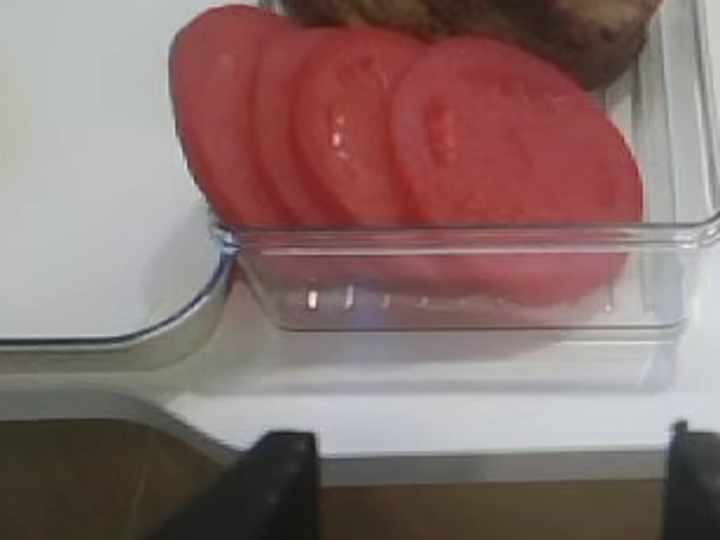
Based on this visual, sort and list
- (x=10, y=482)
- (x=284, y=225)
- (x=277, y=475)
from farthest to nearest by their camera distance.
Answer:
1. (x=10, y=482)
2. (x=284, y=225)
3. (x=277, y=475)

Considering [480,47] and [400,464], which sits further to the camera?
[480,47]

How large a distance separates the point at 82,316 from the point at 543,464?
0.14m

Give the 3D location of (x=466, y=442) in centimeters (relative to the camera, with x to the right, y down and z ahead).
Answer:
(2.8, 4.7, 30.5)

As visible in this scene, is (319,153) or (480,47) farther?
(480,47)

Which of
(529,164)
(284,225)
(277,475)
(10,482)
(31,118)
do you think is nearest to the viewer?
(277,475)

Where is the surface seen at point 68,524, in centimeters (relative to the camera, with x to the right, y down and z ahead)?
(-30.2, 26.8, 124.4)

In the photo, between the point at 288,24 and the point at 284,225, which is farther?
the point at 288,24

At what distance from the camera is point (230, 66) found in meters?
0.31

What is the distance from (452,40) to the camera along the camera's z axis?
1.101 ft

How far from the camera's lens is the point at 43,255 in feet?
1.20

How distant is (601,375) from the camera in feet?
1.02

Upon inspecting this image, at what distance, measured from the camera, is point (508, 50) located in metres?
0.34

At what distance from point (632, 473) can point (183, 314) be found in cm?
12.9

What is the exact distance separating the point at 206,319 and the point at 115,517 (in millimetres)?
973

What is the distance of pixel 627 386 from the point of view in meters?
0.31

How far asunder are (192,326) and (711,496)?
234mm

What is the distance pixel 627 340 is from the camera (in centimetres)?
31.7

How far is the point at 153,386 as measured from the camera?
326 millimetres

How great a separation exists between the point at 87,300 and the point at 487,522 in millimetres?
902

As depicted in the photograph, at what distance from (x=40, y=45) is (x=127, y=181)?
0.08m

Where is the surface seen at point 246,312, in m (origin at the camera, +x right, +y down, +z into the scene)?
(-0.033, 0.012, 0.340)

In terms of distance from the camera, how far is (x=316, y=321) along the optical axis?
1.082 ft
